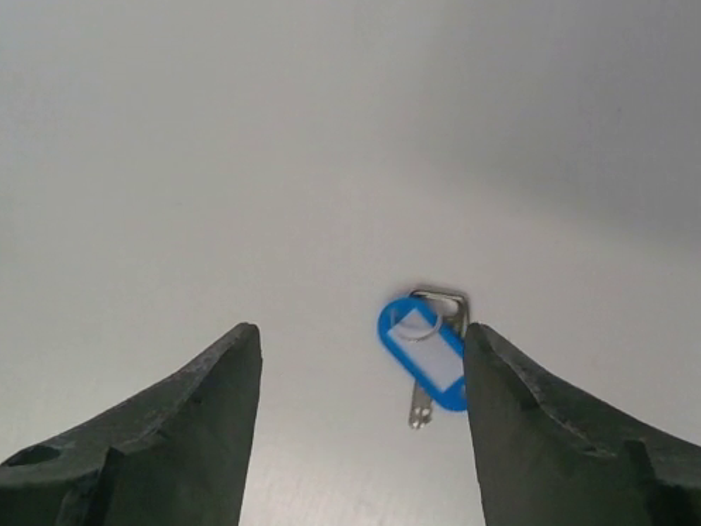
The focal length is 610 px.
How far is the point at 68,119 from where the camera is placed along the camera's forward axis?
0.261 m

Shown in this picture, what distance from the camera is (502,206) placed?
0.220 m

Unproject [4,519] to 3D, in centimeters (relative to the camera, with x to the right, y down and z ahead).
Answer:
(-2.6, 1.9, 4.6)

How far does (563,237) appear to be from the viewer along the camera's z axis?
8.47 inches

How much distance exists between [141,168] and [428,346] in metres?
0.138

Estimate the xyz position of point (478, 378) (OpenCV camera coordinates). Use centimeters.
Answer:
(2.8, 2.5, 13.0)

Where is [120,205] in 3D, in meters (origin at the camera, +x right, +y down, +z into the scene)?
(-0.097, -0.024, 0.258)

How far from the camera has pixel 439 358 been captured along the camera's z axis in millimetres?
227

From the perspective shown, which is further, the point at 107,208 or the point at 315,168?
the point at 107,208

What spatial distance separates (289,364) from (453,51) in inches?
5.32

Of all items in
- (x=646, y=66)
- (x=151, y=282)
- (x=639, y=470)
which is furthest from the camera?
(x=151, y=282)

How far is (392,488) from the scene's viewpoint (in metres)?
0.237

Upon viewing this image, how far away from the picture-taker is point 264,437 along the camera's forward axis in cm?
24.8

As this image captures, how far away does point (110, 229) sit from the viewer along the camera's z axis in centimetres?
25.9

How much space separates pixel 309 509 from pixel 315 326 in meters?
0.075

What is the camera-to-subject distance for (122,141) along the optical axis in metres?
0.255

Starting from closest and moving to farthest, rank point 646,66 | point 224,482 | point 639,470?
point 639,470
point 224,482
point 646,66

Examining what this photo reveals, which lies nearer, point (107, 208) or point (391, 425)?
point (391, 425)

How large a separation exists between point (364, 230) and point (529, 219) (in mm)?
61

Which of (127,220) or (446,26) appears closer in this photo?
(446,26)

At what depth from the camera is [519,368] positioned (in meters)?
0.109

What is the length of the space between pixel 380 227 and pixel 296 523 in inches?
4.94

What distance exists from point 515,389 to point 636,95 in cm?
15.1
